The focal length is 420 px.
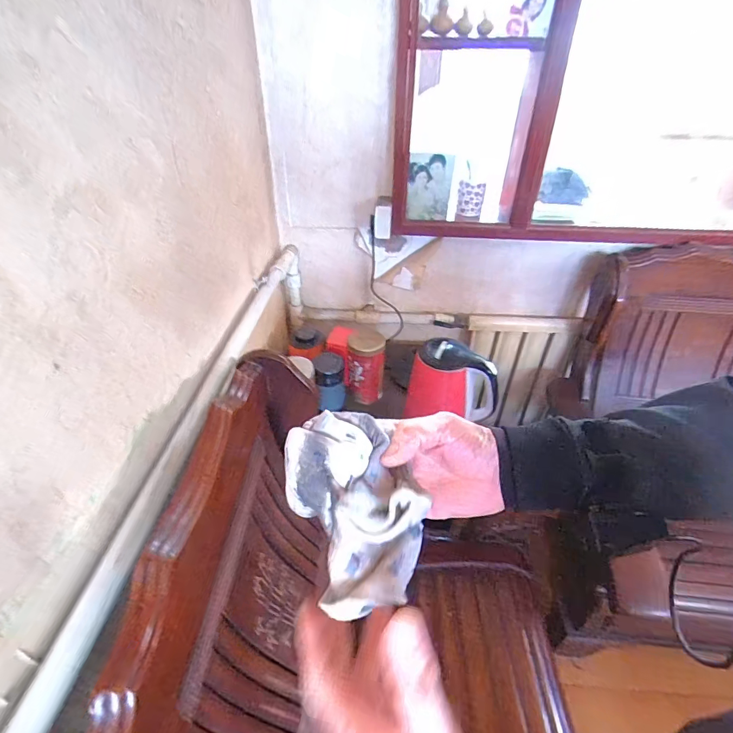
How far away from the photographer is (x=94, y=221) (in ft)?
1.516

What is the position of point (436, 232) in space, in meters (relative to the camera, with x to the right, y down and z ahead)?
(0.193, -0.372, 1.156)

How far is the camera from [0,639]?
14.61 inches

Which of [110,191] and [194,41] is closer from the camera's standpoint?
[110,191]

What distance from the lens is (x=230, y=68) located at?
2.587ft

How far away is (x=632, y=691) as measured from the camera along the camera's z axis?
3.895ft

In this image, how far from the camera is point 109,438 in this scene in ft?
1.672

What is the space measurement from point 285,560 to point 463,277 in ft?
3.075

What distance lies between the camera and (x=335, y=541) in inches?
11.97

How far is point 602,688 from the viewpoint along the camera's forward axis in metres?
1.198

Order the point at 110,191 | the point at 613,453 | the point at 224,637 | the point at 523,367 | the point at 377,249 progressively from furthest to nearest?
the point at 523,367 > the point at 377,249 > the point at 224,637 > the point at 110,191 > the point at 613,453

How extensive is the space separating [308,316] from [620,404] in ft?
3.417

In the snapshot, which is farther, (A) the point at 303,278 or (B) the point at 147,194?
(A) the point at 303,278

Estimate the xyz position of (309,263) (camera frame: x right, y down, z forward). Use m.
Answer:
(-0.174, -0.317, 1.282)

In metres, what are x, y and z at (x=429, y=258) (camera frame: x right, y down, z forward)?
(0.187, -0.322, 1.248)

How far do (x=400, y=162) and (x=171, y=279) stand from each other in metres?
0.691

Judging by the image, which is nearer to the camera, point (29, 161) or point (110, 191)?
point (29, 161)

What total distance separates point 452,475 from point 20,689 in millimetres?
456

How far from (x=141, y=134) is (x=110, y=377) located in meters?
0.317

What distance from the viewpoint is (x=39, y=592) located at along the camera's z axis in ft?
1.349

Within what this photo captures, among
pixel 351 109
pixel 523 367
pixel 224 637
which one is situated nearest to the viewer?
pixel 224 637

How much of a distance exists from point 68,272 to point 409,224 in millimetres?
894

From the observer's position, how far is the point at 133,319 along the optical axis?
544mm
